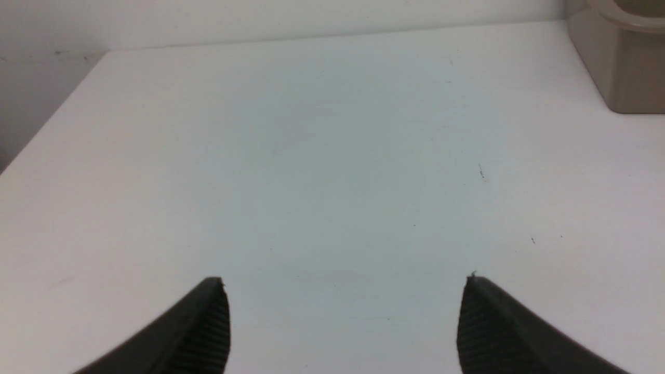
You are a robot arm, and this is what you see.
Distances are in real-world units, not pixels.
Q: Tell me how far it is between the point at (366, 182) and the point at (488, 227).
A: around 95 mm
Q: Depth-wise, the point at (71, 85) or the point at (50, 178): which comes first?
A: the point at (50, 178)
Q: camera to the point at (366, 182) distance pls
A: around 357 mm
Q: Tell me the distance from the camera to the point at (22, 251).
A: around 327 mm
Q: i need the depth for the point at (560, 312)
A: around 264 mm
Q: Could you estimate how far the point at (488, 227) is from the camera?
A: around 314 mm
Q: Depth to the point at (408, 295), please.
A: around 278 mm
